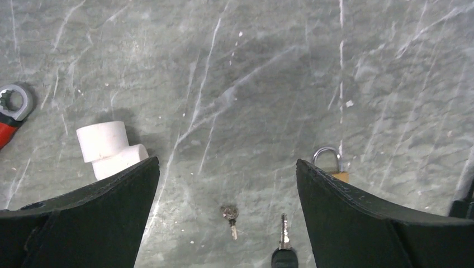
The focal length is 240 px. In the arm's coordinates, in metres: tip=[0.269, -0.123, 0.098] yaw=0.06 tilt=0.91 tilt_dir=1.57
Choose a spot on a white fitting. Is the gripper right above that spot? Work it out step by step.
White fitting: at (107, 152)
Where the gripper would land: (223, 155)
Gap right in the image ≈ -0.096 m
Gap up in the image ≈ 0.003 m
Image right, in the arm's axes = (cos(yaw), sin(yaw)) = (cos(0.06), sin(0.06)) = (0.998, 0.060)
Image up, in the arm's axes = (-sin(yaw), cos(yaw)) = (-0.060, 0.998)
Move = gap right × image right + gap up × image up = -0.096 × (0.998, 0.060) + 0.003 × (-0.060, 0.998) = (-0.096, -0.003) m
New position = tip + move = (0.269, -0.123) + (-0.096, -0.003) = (0.173, -0.126) m
Length of the move = √((-0.096)² + (-0.003)²) = 0.096 m
Lined up (within 0.02 m)? 0.096 ≥ 0.02, so no
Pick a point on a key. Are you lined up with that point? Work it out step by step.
Key: at (283, 257)
Where the gripper would land: (223, 155)
Gap right in the image ≈ 0.061 m
Gap up in the image ≈ -0.101 m
Image right, in the arm's axes = (cos(yaw), sin(yaw)) = (cos(0.06), sin(0.06)) = (0.998, 0.060)
Image up, in the arm's axes = (-sin(yaw), cos(yaw)) = (-0.060, 0.998)
Move = gap right × image right + gap up × image up = 0.061 × (0.998, 0.060) + (-0.101) × (-0.060, 0.998) = (0.067, -0.097) m
New position = tip + move = (0.269, -0.123) + (0.067, -0.097) = (0.336, -0.220) m
Length of the move = √(0.067² + (-0.097)²) = 0.118 m
Lined up (within 0.02 m)? 0.118 ≥ 0.02, so no
